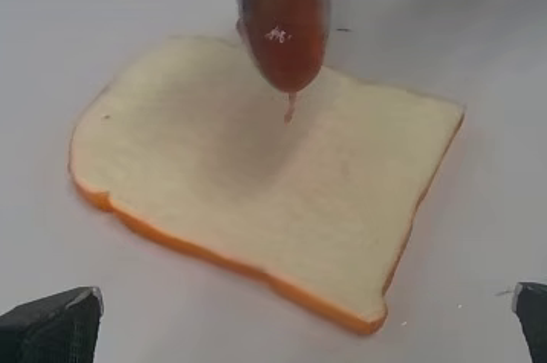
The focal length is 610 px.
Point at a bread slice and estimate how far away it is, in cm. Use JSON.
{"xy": [275, 189], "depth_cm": 21.7}
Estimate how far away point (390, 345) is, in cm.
19.1
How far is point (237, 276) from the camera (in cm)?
20.5
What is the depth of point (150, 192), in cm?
21.6
